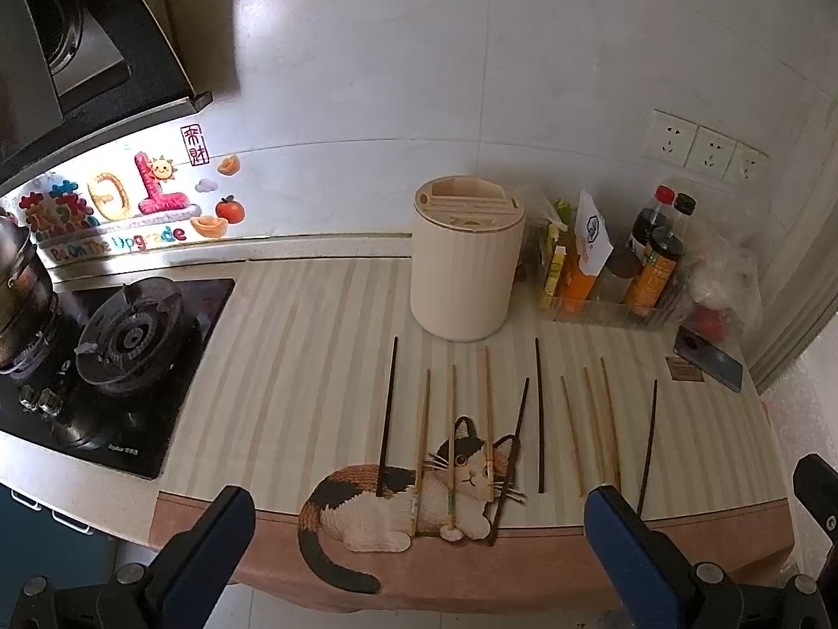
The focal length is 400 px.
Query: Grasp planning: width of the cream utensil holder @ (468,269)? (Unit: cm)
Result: 12.8 cm
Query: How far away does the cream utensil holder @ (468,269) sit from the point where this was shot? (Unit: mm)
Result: 439 mm
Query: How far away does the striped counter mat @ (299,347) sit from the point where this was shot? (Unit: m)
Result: 0.540 m
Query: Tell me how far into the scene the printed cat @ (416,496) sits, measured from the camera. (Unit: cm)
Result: 41.8 cm
